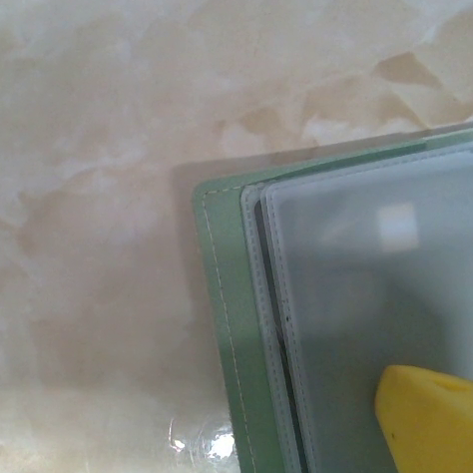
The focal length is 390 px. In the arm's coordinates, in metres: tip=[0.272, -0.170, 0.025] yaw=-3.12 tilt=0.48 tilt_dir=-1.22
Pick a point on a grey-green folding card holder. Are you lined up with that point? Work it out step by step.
Grey-green folding card holder: at (281, 423)
Spot straight below the gripper: (193, 362)
Error right in the image ≈ 0.024 m
Error up in the image ≈ -0.013 m
Image right, in the arm's axes = (cos(yaw), sin(yaw)) = (cos(-3.12), sin(-3.12)) = (-1.000, -0.022)
Image up, in the arm's axes = (-sin(yaw), cos(yaw)) = (0.022, -1.000)
Move = error right × image right + error up × image up = 0.024 × (-1.000, -0.022) + (-0.013) × (0.022, -1.000) = (-0.024, 0.012) m
Target = tip + move = (0.272, -0.170) + (-0.024, 0.012) = (0.248, -0.158) m
Distance to move = √((-0.024)² + 0.012²) = 0.027 m
Lined up (within 0.02 m)? 0.027 ≥ 0.02, so no
